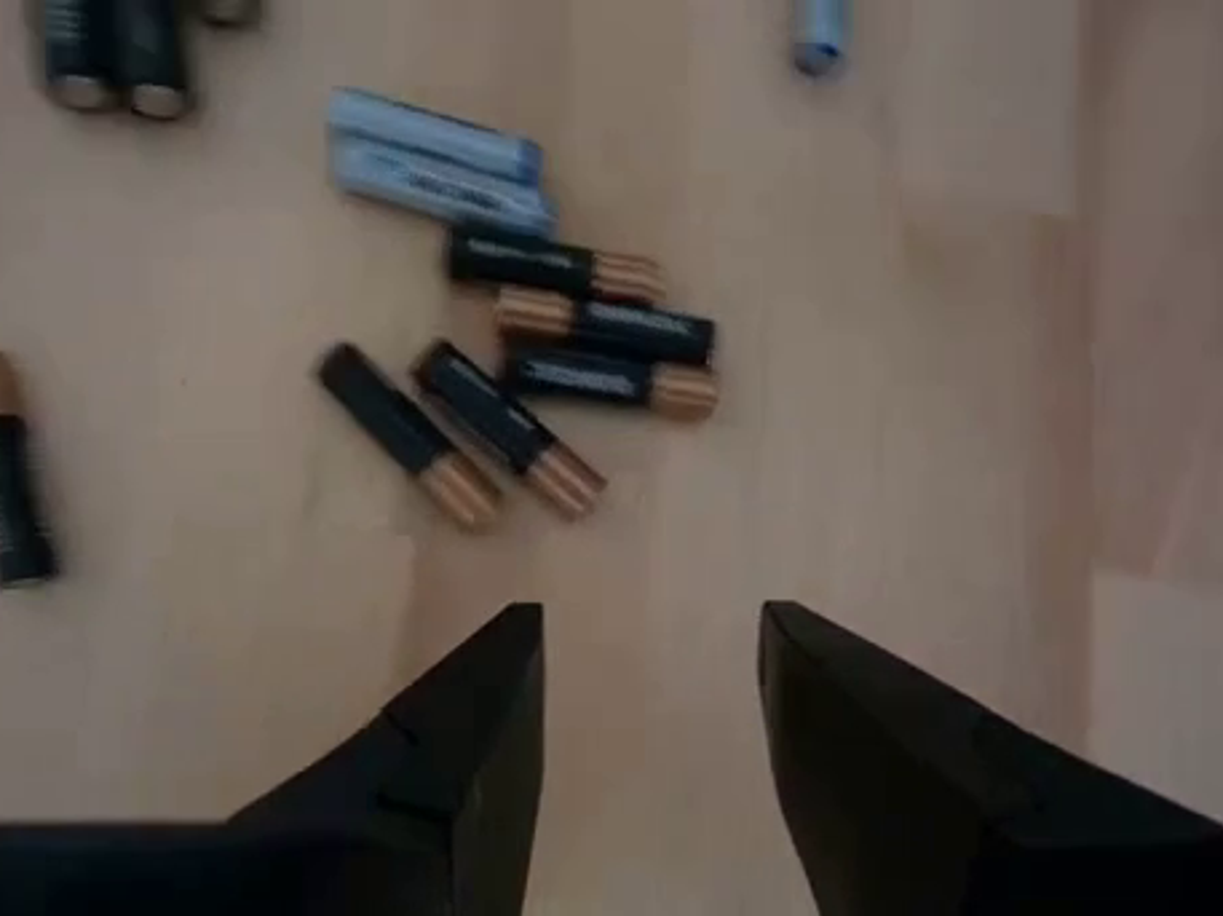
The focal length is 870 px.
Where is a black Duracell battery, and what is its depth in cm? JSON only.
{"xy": [151, 54], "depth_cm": 16.3}
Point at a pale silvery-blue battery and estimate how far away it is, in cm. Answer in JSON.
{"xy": [830, 49], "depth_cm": 18.6}
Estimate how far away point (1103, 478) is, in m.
0.183
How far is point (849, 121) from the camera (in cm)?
19.2
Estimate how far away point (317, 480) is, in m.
0.165
